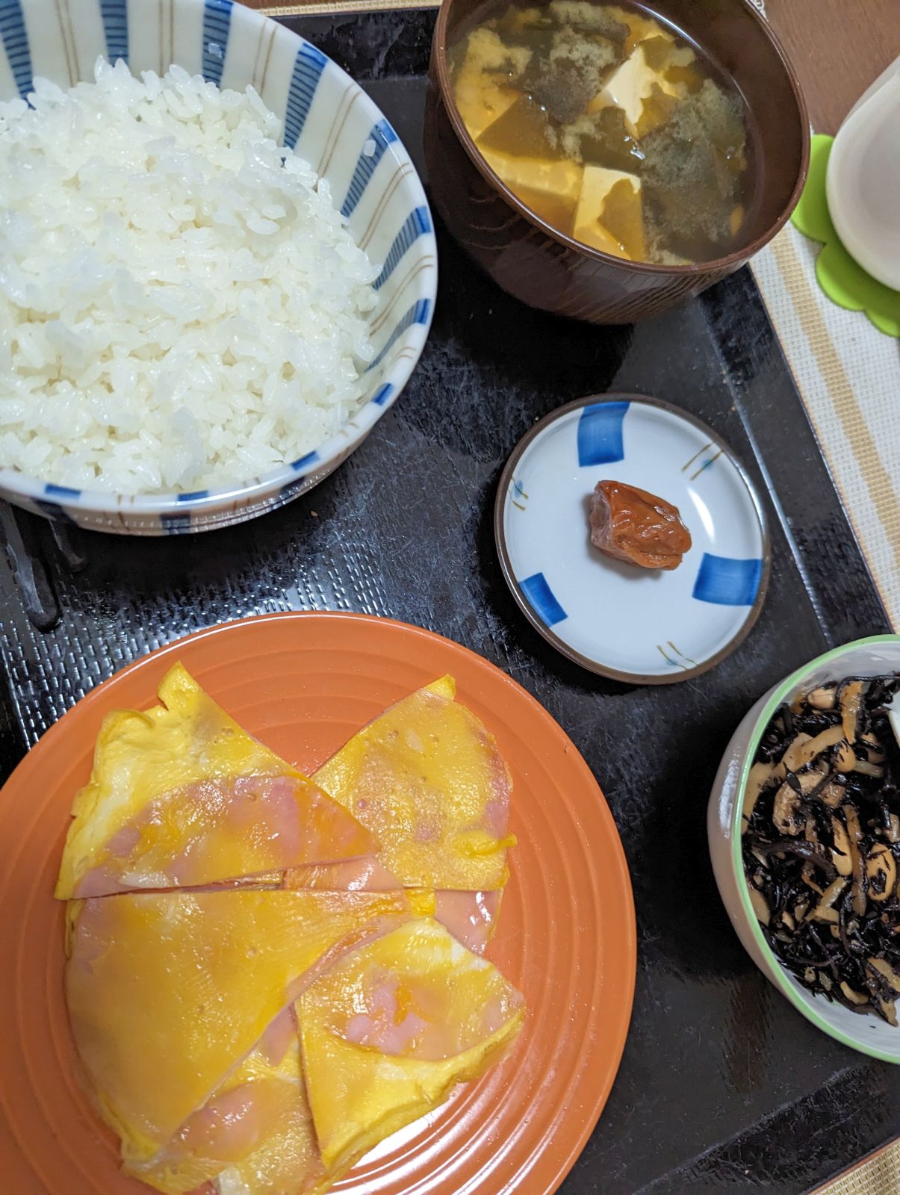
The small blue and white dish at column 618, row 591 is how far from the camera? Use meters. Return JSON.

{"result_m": 0.403}

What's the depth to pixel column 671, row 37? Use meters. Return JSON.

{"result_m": 0.399}

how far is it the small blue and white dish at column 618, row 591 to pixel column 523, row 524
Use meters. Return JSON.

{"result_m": 0.040}

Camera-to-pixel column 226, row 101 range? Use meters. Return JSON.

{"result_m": 0.358}

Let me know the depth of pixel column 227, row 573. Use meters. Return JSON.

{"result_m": 0.373}

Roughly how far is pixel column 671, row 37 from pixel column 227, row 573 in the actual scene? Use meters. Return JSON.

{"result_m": 0.235}

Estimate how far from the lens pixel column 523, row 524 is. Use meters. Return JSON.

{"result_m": 0.398}

